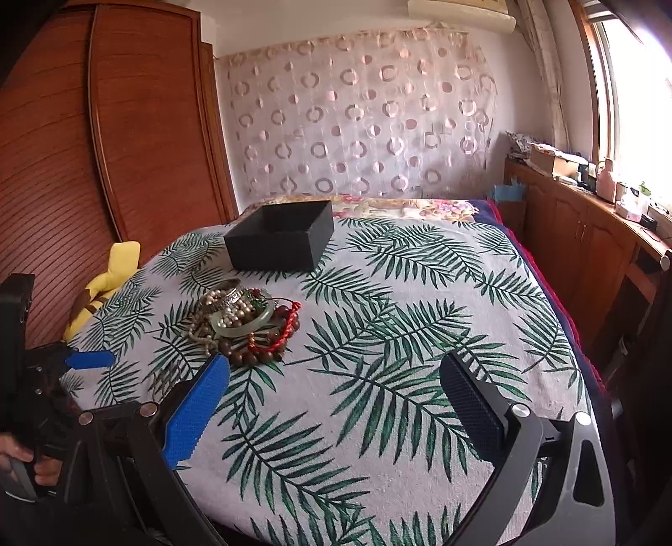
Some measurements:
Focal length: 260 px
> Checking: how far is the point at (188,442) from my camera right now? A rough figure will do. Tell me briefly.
Estimated at 65 mm.
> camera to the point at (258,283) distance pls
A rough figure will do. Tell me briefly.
That's 332 mm.
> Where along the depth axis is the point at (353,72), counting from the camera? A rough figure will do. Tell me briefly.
The point at (353,72) sits about 1555 mm away.
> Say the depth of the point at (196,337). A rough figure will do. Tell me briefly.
Around 258 mm.
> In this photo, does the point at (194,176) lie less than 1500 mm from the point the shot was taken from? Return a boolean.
True
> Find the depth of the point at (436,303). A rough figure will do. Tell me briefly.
Maybe 261 mm.
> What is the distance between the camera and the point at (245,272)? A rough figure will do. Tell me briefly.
It's about 361 mm away.
